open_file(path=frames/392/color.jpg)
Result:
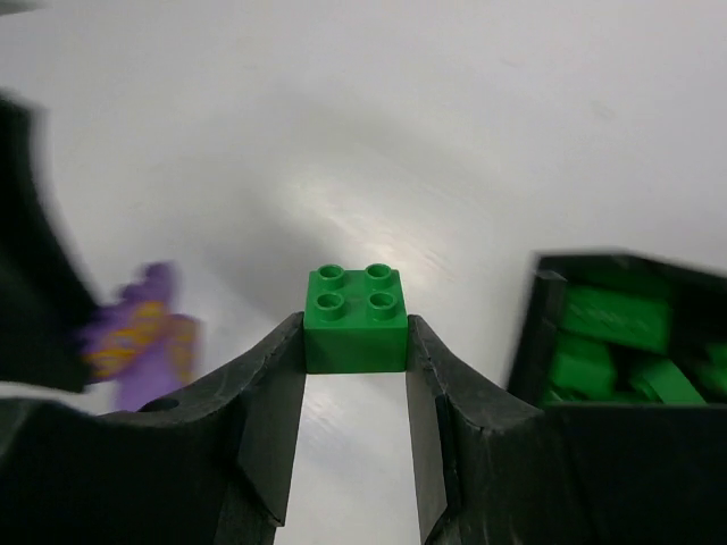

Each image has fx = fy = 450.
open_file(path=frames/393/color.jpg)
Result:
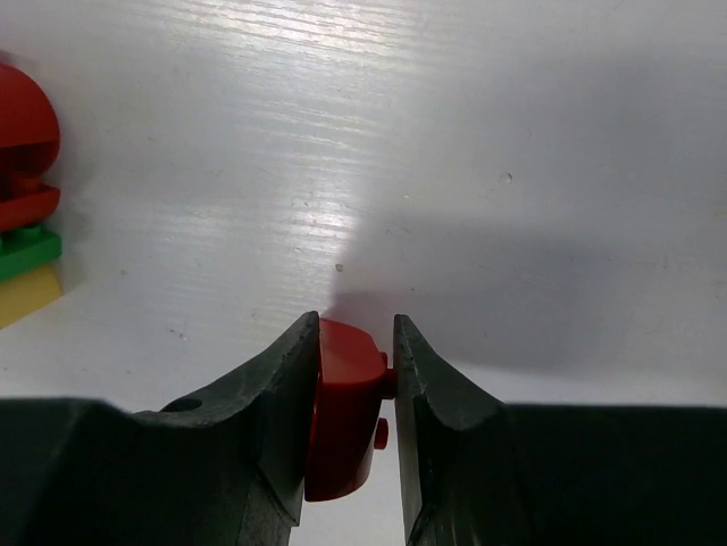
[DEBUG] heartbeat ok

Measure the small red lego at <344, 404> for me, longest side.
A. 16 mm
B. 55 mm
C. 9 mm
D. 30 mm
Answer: B
